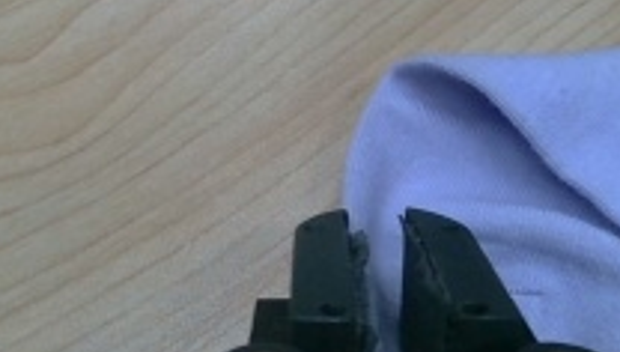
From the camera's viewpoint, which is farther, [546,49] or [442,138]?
[546,49]

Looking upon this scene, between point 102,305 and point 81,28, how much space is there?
0.07 metres

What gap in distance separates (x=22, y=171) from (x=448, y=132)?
0.268 ft

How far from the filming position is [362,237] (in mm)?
94

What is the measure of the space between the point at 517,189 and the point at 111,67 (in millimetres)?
89

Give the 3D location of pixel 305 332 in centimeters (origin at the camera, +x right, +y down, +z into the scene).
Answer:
(-0.1, 1.8, 7.2)

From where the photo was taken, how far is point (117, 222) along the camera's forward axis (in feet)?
0.40

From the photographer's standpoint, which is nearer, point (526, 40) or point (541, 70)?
point (541, 70)

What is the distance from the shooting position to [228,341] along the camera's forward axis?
0.357ft

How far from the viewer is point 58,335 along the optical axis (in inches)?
4.29

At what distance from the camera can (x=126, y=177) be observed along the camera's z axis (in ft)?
0.42

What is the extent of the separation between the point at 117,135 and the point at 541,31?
0.10 m

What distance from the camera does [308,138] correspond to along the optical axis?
13.2cm

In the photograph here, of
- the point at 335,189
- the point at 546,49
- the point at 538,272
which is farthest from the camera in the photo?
the point at 546,49

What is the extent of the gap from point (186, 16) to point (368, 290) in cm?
8.6

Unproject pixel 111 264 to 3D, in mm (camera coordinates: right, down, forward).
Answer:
(-36, 16, 117)

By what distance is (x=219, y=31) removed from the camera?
5.82 inches

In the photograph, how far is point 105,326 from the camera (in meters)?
0.11

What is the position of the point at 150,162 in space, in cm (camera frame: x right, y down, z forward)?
(-3.2, -0.2, 12.8)

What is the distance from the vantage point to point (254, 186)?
126mm

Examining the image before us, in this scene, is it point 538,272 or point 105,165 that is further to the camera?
point 105,165

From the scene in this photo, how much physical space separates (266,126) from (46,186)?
0.04 meters

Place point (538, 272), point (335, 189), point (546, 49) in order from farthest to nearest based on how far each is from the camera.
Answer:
point (546, 49)
point (335, 189)
point (538, 272)
